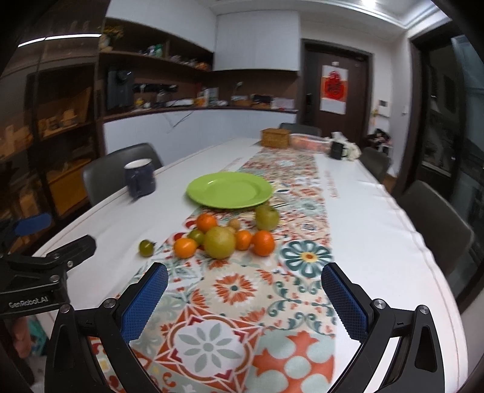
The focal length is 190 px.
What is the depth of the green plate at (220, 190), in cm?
47.7
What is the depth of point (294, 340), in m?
0.168
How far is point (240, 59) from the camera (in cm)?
165.6
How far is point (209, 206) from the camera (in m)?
0.388
